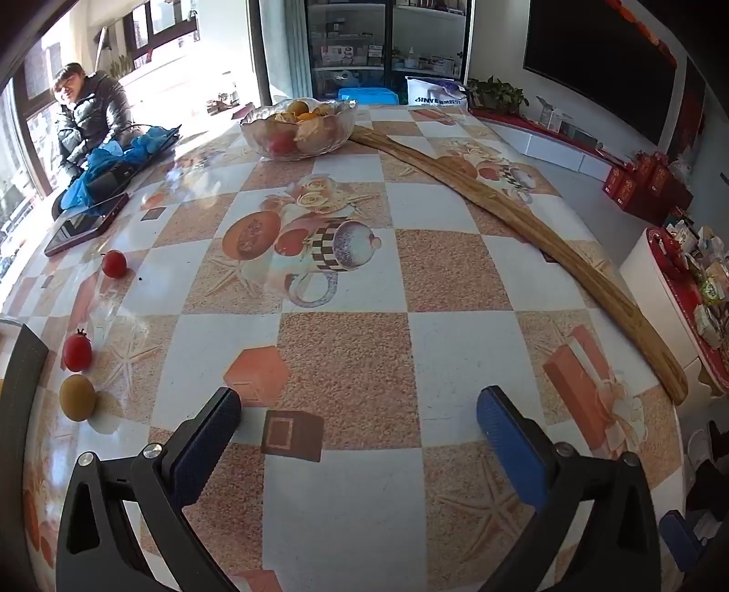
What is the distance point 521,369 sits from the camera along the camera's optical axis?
0.388 ft

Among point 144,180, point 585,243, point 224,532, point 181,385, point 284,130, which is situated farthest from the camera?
point 144,180

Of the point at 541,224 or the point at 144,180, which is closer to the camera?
the point at 541,224

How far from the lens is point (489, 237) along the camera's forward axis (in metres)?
0.168

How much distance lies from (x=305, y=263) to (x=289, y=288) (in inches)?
0.76

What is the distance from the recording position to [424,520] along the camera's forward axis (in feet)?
0.285

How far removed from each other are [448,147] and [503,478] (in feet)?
1.020

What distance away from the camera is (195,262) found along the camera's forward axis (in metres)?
0.173

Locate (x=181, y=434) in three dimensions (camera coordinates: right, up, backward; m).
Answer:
(-0.059, -0.041, -0.073)

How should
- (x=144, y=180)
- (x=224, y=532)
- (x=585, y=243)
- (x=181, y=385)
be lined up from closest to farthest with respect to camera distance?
1. (x=224, y=532)
2. (x=181, y=385)
3. (x=585, y=243)
4. (x=144, y=180)

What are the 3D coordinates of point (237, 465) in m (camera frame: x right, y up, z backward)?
(-0.053, -0.069, -0.102)

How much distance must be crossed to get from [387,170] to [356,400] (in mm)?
190

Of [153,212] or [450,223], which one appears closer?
[450,223]

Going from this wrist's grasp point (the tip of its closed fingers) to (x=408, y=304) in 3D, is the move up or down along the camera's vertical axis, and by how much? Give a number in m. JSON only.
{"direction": "up", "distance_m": 0.038}

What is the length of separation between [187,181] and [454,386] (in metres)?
0.327

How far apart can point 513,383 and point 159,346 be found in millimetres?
195

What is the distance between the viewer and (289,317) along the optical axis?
143 millimetres

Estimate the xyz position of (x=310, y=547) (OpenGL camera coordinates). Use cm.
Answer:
(-1.9, -9.6, -8.3)

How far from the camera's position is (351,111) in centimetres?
22.4

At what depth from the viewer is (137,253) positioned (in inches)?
7.48

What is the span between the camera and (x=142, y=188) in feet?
0.889

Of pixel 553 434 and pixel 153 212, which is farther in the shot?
pixel 153 212

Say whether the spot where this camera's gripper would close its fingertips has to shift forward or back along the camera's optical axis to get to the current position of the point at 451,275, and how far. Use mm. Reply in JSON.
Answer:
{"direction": "forward", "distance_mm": 21}

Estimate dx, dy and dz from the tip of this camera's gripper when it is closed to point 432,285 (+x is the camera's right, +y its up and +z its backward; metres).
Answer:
(0.041, 0.048, -0.018)

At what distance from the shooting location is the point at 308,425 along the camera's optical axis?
11.3cm

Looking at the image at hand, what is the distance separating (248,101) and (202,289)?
49.35 inches

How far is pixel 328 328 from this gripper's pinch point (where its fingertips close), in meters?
0.030
